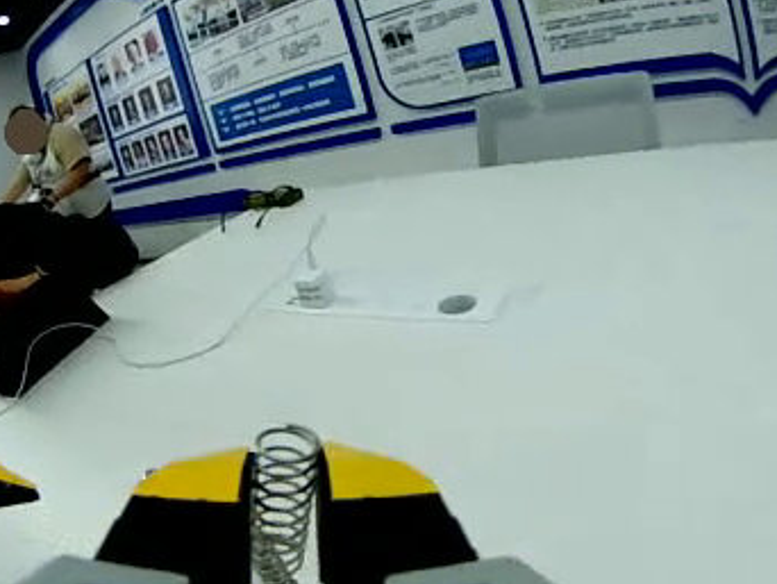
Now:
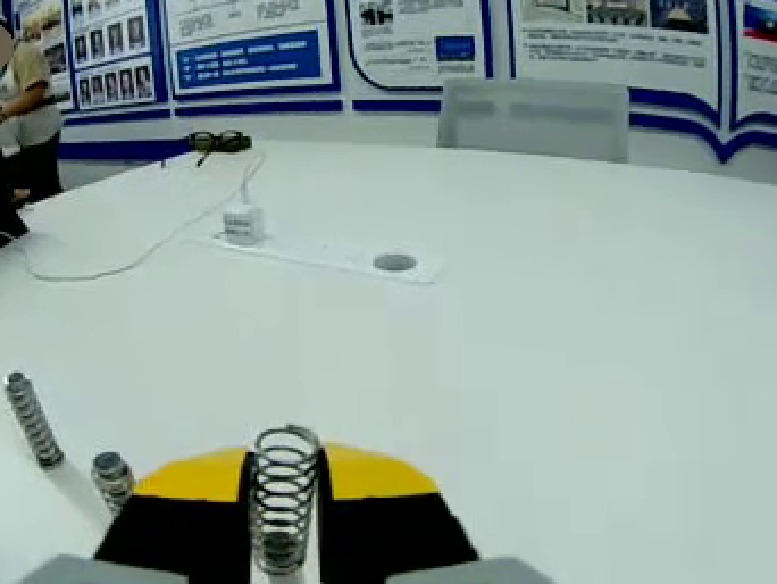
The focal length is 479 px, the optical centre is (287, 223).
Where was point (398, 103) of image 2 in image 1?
[435, 120]
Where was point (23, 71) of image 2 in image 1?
[64, 151]
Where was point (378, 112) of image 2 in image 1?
[417, 132]
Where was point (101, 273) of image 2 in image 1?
[192, 354]
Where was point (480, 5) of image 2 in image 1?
[494, 8]
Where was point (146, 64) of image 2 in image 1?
[183, 123]
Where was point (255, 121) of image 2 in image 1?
[300, 162]
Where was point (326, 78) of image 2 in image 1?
[360, 108]
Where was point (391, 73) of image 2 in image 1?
[423, 92]
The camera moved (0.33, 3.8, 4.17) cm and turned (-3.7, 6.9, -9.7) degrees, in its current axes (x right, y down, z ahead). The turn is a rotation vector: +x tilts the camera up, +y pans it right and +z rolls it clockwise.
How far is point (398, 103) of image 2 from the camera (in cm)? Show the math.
Match in image 1: (435, 120)
Lens distortion: small
Corrected for the turn = (435, 120) rotated by (3.7, -6.9, 9.7) degrees = (393, 112)
Disparity in y = 112 − 103 = 9 px, too small to triangulate
Depth ≈ 216.4 cm
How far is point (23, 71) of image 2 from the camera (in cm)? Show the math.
Match in image 1: (64, 151)
Lens distortion: too large to triangulate
Depth ≈ 206.6 cm
